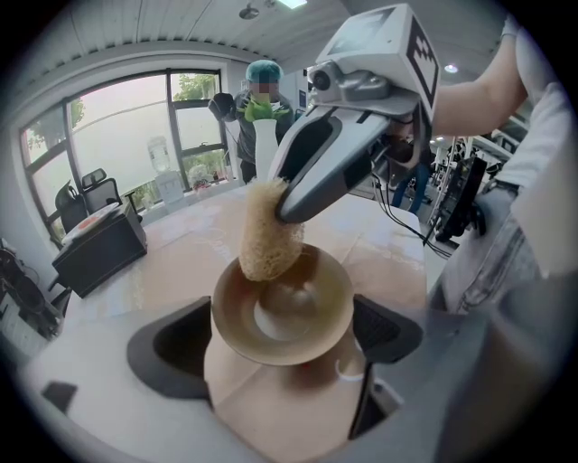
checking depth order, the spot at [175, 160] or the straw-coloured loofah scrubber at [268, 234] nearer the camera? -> straw-coloured loofah scrubber at [268, 234]
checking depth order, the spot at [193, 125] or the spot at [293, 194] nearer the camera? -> spot at [293, 194]
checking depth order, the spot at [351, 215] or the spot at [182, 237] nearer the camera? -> spot at [182, 237]
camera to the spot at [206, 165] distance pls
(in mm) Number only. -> 2108
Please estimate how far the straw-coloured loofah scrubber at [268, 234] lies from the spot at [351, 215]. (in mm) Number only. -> 248
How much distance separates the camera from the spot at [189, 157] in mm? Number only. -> 1845
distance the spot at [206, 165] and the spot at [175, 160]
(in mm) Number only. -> 542
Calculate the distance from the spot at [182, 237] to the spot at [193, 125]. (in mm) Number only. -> 2630
